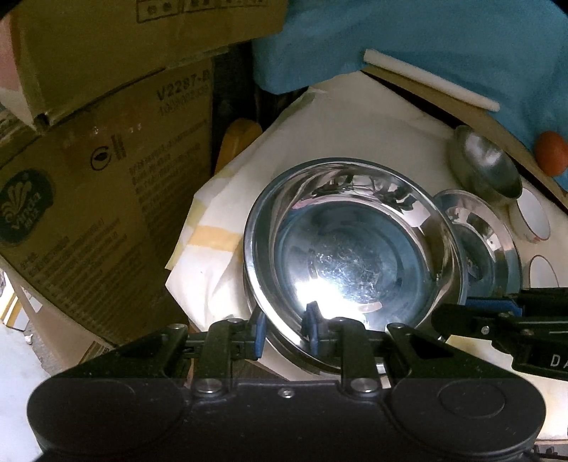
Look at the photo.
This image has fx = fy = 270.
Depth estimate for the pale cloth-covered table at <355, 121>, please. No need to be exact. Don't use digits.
twenty-seven centimetres

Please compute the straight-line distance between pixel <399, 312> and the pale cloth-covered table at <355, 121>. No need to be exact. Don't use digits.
twenty-one centimetres

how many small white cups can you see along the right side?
there are two small white cups on the right.

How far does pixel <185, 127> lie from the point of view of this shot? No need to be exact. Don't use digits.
eighteen centimetres

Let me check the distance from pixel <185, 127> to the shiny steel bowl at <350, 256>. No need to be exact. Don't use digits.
fifteen centimetres

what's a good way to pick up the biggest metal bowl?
grip it firmly by the rim and keep it level so it doesn't slip or tip.

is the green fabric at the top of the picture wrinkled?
the fabric at the top is actually blue, not green, and it does look a bit wrinkled.

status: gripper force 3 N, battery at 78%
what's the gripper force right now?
the gripper force is 3 N.

